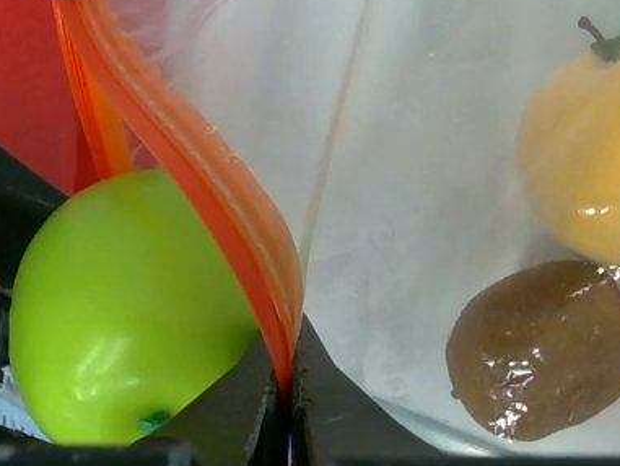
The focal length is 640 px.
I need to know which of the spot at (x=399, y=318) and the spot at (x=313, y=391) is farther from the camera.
The spot at (x=399, y=318)
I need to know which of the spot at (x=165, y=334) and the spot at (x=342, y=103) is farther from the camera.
The spot at (x=342, y=103)
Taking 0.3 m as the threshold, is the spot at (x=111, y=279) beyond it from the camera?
Nope
